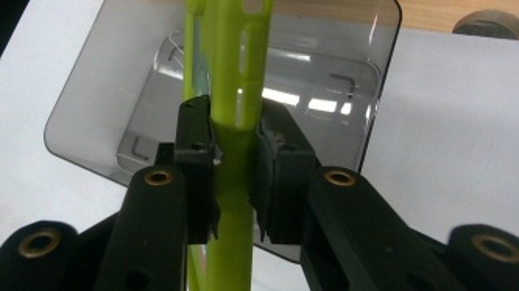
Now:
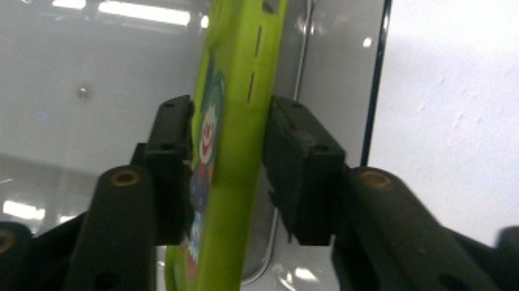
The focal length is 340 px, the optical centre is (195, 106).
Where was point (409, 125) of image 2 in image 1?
[447, 161]
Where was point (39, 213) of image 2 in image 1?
hidden
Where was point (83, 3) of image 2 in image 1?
hidden
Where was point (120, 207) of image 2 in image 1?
on the gripper
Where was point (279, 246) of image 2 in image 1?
hidden
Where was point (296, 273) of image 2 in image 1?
hidden
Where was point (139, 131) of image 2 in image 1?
hidden
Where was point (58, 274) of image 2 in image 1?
on the gripper
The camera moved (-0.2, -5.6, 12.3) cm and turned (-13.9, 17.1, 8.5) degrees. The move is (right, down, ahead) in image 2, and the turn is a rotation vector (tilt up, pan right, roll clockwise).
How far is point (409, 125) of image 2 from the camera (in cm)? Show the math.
Match in image 1: (447, 161)
Lens distortion: small
With the camera's turn undone = (447, 161) rotated by (13.9, -17.1, -8.5) degrees = (314, 50)
Parallax in x = 314 - 409 = -95 px
Pixels from centre = 314 - 195 = 119 px
Depth = (focal length * move right - pixels from centre * move ahead) / parallax = (340 * (-0.2) - 119 * 12.3) / (-95) = (-68 - 1463.7) / (-95) = -1531.7 / (-95) = 16.1 cm
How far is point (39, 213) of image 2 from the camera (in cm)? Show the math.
Match in image 1: hidden, so can't triangulate
Depth ~ 18.8 cm
